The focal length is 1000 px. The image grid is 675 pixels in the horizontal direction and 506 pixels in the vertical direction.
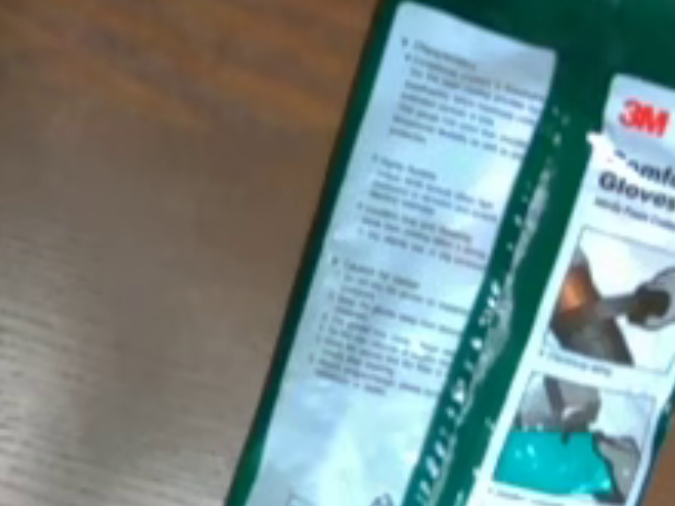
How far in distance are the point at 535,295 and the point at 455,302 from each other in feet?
0.08

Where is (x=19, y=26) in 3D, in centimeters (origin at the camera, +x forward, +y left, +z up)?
(29.8, 9.7, 6.9)

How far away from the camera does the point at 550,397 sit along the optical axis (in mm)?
326

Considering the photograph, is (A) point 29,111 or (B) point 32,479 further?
(B) point 32,479

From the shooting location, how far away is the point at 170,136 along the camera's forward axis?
0.31 metres

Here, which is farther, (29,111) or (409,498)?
(409,498)

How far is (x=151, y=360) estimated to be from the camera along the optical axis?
0.32 meters

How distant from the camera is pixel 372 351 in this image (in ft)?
1.04

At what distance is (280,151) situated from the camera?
316 millimetres

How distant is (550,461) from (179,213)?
145 millimetres

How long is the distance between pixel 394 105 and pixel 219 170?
0.189 ft

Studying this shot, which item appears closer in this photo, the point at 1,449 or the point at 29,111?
the point at 29,111

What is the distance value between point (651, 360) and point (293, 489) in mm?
124

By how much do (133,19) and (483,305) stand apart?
139 millimetres

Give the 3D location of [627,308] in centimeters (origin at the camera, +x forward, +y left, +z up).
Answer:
(32.5, -9.1, -1.8)

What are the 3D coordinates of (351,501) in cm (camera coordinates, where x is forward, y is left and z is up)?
(32.5, -0.4, -8.1)

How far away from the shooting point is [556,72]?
31.4 cm

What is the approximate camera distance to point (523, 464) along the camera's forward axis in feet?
1.08

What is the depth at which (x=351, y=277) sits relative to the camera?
316mm

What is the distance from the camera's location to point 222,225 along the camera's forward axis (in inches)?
12.52

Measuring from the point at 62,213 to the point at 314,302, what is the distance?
84mm
